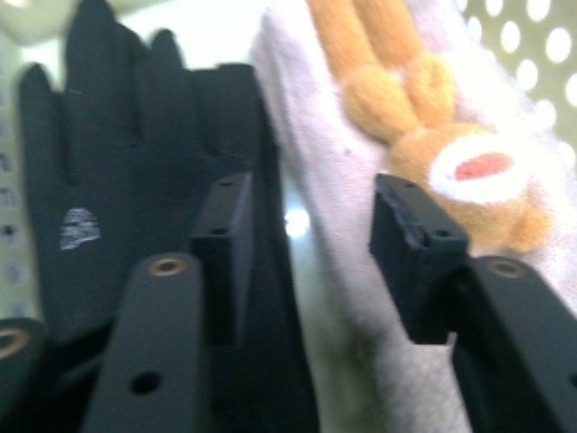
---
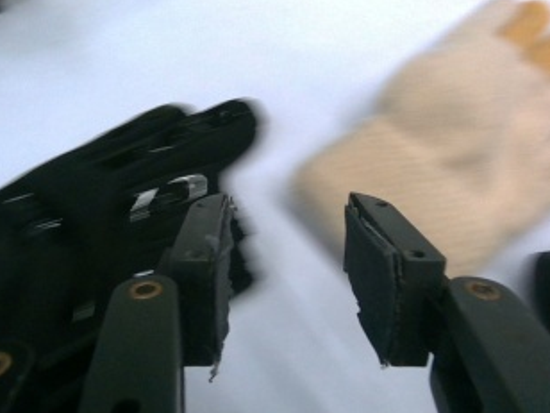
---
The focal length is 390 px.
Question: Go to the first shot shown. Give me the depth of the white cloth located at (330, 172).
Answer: The estimated depth of the white cloth located at (330, 172) from the camera is 12.8 centimeters.

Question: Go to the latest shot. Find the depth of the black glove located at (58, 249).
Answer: The image puts the black glove located at (58, 249) at a depth of 15.8 centimeters.

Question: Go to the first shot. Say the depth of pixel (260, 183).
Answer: Seen from the camera, pixel (260, 183) lies at a depth of 13.9 centimeters.

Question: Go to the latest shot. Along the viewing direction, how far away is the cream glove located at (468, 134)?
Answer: The distance between the camera and the cream glove located at (468, 134) comes out to 16.5 centimeters.

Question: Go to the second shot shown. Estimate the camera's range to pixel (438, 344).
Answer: The image puts pixel (438, 344) at a depth of 7.2 centimeters.

